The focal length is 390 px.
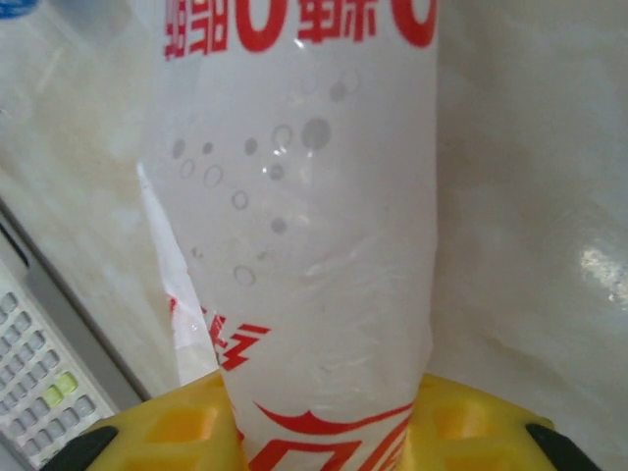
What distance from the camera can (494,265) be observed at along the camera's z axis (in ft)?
0.30

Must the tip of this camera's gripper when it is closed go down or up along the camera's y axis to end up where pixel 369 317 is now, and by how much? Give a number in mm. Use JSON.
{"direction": "up", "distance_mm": 24}

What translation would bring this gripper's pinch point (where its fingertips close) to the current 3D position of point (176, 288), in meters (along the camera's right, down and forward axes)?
(-0.049, -0.018, 0.040)

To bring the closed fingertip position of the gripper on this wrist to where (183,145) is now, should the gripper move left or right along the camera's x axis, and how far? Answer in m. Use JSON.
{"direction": "left", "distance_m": 0.020}

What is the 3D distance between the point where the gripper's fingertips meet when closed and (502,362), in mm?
48

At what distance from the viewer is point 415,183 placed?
0.183 feet

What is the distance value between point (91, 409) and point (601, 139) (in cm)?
18.4

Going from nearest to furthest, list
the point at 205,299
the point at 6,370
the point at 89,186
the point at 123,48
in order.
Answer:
the point at 205,299, the point at 123,48, the point at 89,186, the point at 6,370

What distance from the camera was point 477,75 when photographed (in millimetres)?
82

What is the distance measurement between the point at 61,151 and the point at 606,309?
0.562ft

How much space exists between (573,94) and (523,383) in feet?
0.23

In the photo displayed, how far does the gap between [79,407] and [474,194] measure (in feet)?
0.54

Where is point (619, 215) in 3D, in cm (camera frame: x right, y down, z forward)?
(6.4, -0.5, 8.0)

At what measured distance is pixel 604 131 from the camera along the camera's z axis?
0.252ft

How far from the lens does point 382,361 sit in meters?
0.06

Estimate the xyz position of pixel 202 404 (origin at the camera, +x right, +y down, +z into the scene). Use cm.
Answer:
(-2.1, 3.1, 7.1)

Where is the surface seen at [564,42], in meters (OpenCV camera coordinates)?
(0.049, -0.039, 0.075)

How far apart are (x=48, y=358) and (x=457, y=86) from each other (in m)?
0.17

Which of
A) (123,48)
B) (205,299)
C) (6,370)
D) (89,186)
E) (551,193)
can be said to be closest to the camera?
(205,299)

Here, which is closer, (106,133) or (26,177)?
(106,133)

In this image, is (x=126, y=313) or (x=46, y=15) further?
(x=126, y=313)

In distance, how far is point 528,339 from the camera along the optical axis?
0.307 ft

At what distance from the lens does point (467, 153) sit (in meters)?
0.09

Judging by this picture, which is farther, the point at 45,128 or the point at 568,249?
the point at 45,128

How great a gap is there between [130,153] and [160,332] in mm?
65

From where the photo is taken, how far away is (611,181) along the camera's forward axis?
0.258 feet

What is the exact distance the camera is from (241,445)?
0.06 m
